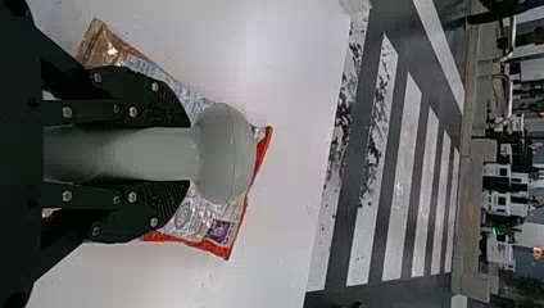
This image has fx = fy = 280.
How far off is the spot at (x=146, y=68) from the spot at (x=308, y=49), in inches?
12.4 in
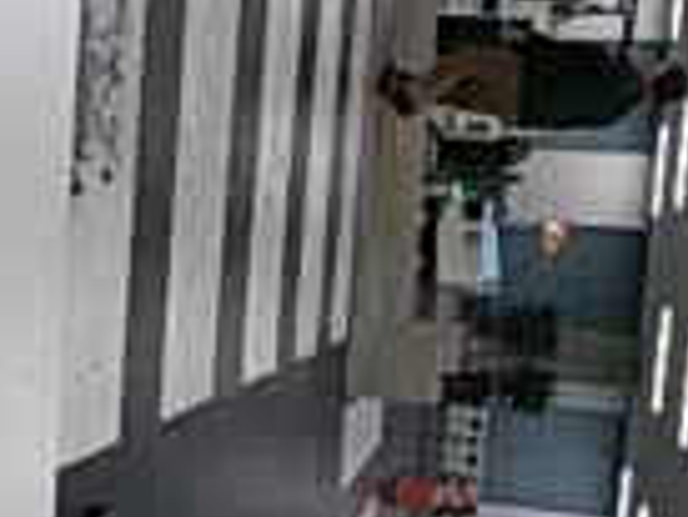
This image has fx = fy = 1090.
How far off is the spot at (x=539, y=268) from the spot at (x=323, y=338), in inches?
255.8 in
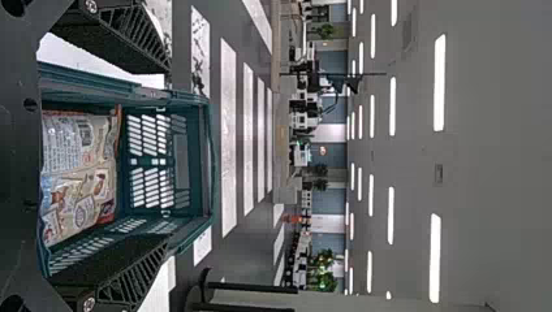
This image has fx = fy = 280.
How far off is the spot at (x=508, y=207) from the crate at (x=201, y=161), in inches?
115.4 in
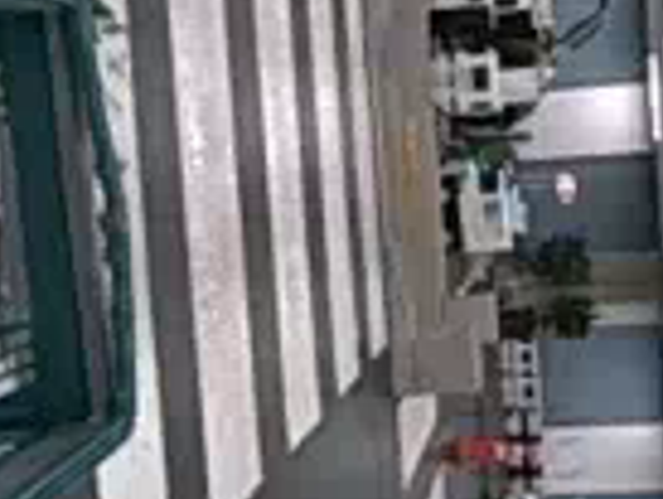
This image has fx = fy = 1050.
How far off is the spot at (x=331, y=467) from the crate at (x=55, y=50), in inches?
179.9 in
